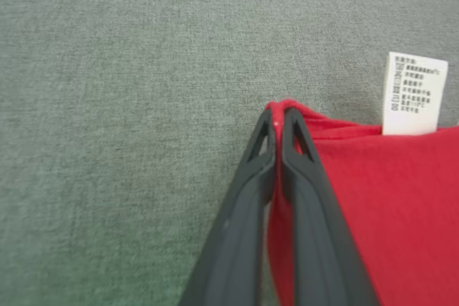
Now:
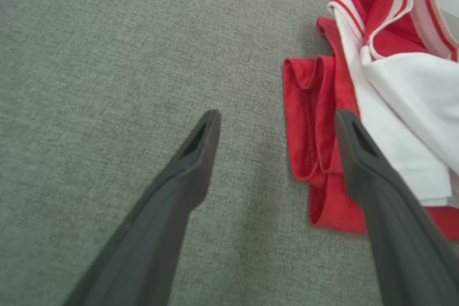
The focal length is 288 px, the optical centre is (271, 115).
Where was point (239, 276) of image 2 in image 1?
out of view
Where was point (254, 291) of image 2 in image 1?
out of view
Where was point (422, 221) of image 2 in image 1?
on the gripper
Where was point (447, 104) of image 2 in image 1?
out of view
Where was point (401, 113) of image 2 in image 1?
out of view
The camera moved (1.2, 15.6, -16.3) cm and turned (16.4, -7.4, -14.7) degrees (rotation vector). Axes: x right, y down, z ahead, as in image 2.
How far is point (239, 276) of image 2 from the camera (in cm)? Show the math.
Same point in image 1: out of view, so can't triangulate
Depth ≈ 11.6 cm
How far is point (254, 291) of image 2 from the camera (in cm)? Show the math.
Same point in image 1: out of view, so can't triangulate
Depth ≈ 11.5 cm
